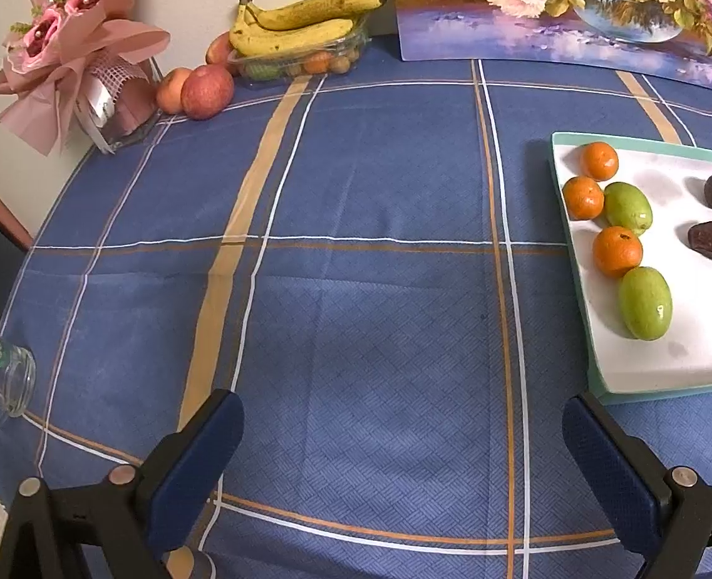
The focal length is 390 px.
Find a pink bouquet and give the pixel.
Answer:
(74, 46)

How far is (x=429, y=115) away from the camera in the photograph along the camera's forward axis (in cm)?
36.7

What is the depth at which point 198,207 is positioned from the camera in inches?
14.72

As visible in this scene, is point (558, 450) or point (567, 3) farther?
point (567, 3)

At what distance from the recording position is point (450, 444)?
0.220 m

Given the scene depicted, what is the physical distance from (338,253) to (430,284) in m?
0.079

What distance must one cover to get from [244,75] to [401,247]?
0.367m

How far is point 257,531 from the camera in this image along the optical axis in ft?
0.703

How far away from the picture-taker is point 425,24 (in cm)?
39.6

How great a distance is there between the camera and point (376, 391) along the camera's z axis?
24.8cm

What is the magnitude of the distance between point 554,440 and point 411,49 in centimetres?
46.7

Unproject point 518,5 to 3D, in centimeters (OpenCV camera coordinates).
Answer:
(19.0, -35.1, 34.7)

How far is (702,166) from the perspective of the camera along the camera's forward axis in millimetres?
260

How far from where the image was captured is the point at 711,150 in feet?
0.798

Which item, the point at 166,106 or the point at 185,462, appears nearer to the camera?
the point at 185,462

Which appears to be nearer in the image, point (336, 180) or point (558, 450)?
point (558, 450)

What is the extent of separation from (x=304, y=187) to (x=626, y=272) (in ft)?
0.934

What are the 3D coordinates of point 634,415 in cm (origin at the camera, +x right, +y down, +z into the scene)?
(18.2, 8.7, 19.6)
